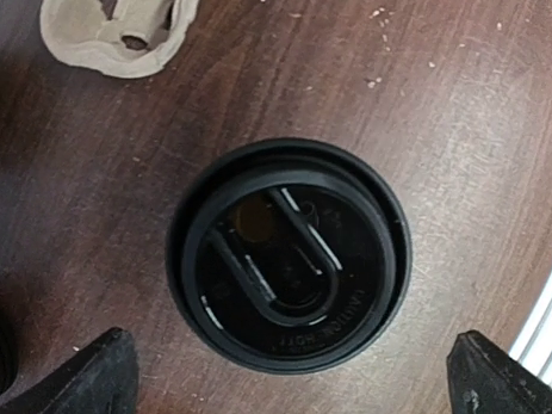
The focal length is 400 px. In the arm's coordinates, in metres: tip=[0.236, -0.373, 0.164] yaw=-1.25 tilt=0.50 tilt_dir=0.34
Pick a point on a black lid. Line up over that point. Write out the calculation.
Black lid: at (291, 251)
Going straight down, the gripper lands at: (295, 317)
Gap right in the picture ≈ -0.001 m
Gap up in the picture ≈ 0.022 m
Picture right, in the arm's axes = (cos(yaw), sin(yaw)) = (cos(-1.25), sin(-1.25)) = (0.315, -0.949)
Picture up, in the arm's axes = (-sin(yaw), cos(yaw)) = (0.949, 0.315)
Move = gap right × picture right + gap up × picture up = -0.001 × (0.315, -0.949) + 0.022 × (0.949, 0.315) = (0.021, 0.008) m
Goal = tip + move = (0.236, -0.373) + (0.021, 0.008) = (0.257, -0.365) m
Distance to move = √(0.021² + 0.008²) = 0.022 m
Lined up already (within 0.02 m)? 0.022 ≥ 0.02, so no
